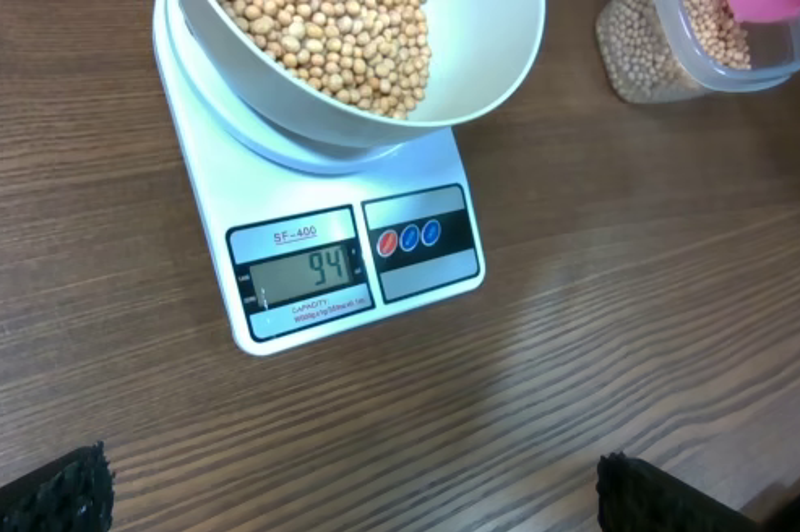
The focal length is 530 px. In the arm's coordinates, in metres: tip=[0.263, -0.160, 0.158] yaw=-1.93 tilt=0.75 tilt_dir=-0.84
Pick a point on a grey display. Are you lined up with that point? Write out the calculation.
Grey display: at (310, 273)
Spot straight below the gripper: (221, 425)
Offset right in the image ≈ 0.036 m
Offset up in the image ≈ 0.074 m
Image right, in the arm's axes = (cos(yaw), sin(yaw)) = (cos(-1.93), sin(-1.93)) = (-0.352, -0.936)
Image up, in the arm's axes = (-sin(yaw), cos(yaw)) = (0.936, -0.352)
Move = offset right · image right + offset up · image up = 0.036 · (-0.352, -0.936) + 0.074 · (0.936, -0.352) = (0.057, -0.060) m
Goal = tip + move = (0.263, -0.160) + (0.057, -0.060) = (0.320, -0.220) m
Length of the move = √(0.057² + (-0.060)²) = 0.083 m
Lined up (within 0.02 m)? 0.083 ≥ 0.02, so no
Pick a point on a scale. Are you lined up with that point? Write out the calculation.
Scale: at (343, 229)
Spot straight below the gripper: (221, 425)
Offset right in the image ≈ 0.052 m
Offset up in the image ≈ 0.098 m
Image right, in the arm's axes = (cos(yaw), sin(yaw)) = (cos(-1.93), sin(-1.93)) = (-0.352, -0.936)
Image up, in the arm's axes = (-sin(yaw), cos(yaw)) = (0.936, -0.352)
Move = offset right · image right + offset up · image up = 0.052 · (-0.352, -0.936) + 0.098 · (0.936, -0.352) = (0.073, -0.083) m
Goal = tip + move = (0.263, -0.160) + (0.073, -0.083) = (0.336, -0.243) m
Length of the move = √(0.073² + (-0.083)²) = 0.111 m
Lined up (within 0.02 m)? 0.111 ≥ 0.02, so no
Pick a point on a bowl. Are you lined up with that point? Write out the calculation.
Bowl: at (484, 33)
Spot straight below the gripper: (221, 425)
Offset right in the image ≈ 0.105 m
Offset up in the image ≈ 0.192 m
Image right, in the arm's axes = (cos(yaw), sin(yaw)) = (cos(-1.93), sin(-1.93)) = (-0.352, -0.936)
Image up, in the arm's axes = (-sin(yaw), cos(yaw)) = (0.936, -0.352)
Move = offset right · image right + offset up · image up = 0.105 · (-0.352, -0.936) + 0.192 · (0.936, -0.352) = (0.143, -0.166) m
Goal = tip + move = (0.263, -0.160) + (0.143, -0.166) = (0.406, -0.326) m
Length of the move = √(0.143² + (-0.166)²) = 0.219 m
Lined up (within 0.02 m)? 0.219 ≥ 0.02, so no
